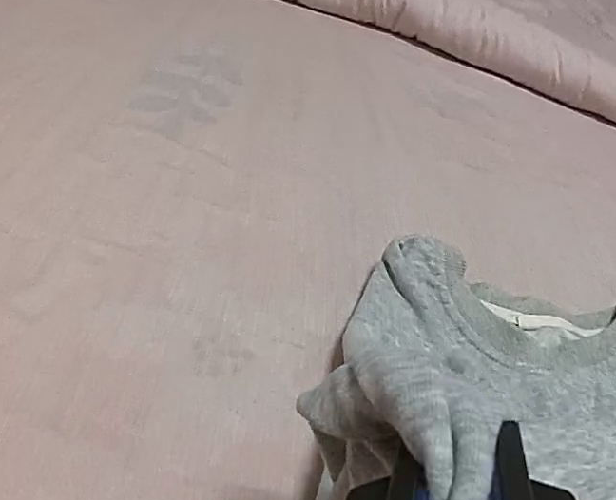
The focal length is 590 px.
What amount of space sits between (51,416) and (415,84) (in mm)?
488

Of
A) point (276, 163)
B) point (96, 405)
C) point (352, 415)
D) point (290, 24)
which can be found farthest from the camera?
point (290, 24)

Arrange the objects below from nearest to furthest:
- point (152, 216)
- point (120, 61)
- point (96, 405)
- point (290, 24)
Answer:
1. point (96, 405)
2. point (152, 216)
3. point (120, 61)
4. point (290, 24)

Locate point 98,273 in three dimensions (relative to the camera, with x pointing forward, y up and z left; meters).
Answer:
(0.302, -0.011, 0.114)

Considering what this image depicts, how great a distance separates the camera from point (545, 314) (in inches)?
13.72

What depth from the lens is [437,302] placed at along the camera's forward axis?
13.02 inches

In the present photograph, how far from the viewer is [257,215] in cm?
37.0

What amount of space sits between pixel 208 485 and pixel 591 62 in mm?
662

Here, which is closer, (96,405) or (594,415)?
(96,405)

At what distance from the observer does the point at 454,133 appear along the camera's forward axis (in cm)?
52.7

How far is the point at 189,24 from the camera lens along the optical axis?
0.564 meters

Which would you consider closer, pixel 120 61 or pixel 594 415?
pixel 594 415

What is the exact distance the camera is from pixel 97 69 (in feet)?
1.501

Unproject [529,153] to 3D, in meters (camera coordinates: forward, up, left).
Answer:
(0.542, 0.098, -0.214)

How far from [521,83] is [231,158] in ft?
1.408

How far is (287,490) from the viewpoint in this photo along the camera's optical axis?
0.236m

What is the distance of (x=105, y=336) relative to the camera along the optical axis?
27.4cm

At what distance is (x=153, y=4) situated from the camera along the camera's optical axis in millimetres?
585

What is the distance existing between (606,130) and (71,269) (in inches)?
24.80

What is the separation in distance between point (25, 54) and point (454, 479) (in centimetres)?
50.1

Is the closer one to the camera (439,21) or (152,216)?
(152,216)

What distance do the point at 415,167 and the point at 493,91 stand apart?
0.242 m

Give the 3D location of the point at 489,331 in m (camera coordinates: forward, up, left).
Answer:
(0.323, -0.047, -0.103)
